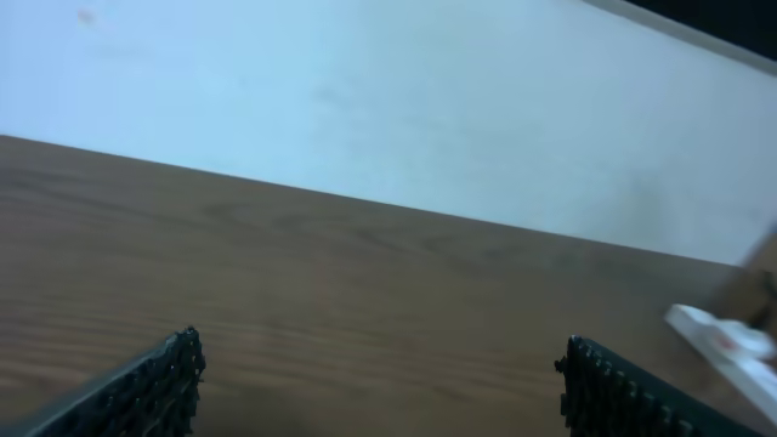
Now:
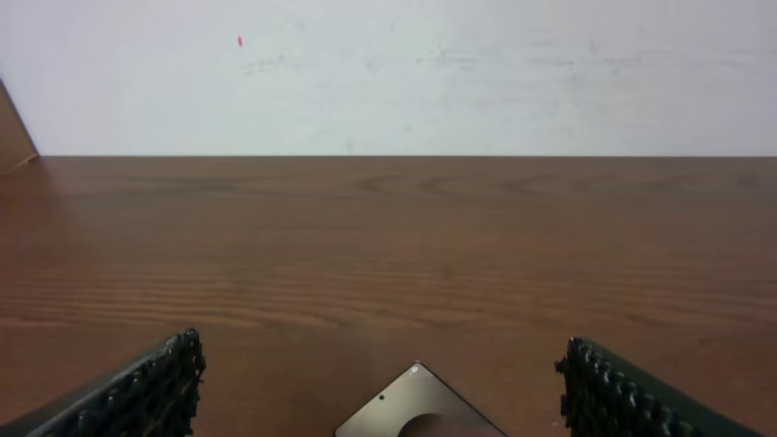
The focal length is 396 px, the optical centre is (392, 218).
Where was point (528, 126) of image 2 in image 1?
[397, 178]
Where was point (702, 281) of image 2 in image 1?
[509, 356]
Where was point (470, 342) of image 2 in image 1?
[280, 414]
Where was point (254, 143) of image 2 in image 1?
[90, 135]
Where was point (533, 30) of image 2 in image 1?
[414, 92]
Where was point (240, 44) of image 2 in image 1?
[89, 19]
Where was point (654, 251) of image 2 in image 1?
[478, 323]
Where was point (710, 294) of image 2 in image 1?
[512, 370]
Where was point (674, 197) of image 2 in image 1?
[506, 268]
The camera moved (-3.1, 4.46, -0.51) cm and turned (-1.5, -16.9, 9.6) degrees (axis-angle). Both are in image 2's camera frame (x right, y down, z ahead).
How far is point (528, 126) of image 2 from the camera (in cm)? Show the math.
In image 1: (397, 178)
Lens distortion: small
Corrected for the turn = (397, 178) rotated by (1.5, 16.9, -9.6) degrees = (509, 155)
Parallax in y = 155 - 126 = 29 px
Pixels from centre = 155 - 218 = -63 px
Depth = (focal length * move down - pixels from centre * move ahead) / parallax = (396 * 4.46 - (-63) * (-0.51)) / 29 = (1766.16 - 32.13) / 29 = 1734.03 / 29 = 59.8 cm
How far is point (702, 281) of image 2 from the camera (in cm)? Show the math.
In image 1: (509, 356)
Lens distortion: small
Corrected for the turn = (509, 356) rotated by (1.5, 16.9, -9.6) degrees = (676, 330)
Parallax in y = 330 - 281 = 49 px
Pixels from centre = 330 - 218 = 112 px
Depth = (focal length * move down - pixels from centre * move ahead) / parallax = (396 * 4.46 - 112 * (-0.51)) / 49 = (1766.16 - (-57.12)) / 49 = 1823.28 / 49 = 37.2 cm
